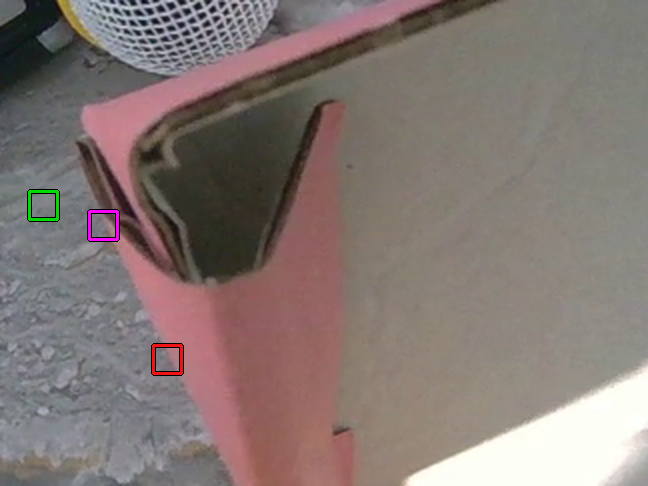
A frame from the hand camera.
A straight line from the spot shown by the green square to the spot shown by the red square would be 0.053 m long.
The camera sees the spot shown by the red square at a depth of 0.173 m.
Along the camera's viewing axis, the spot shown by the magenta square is 0.188 m out.
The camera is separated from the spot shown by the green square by 0.193 m.
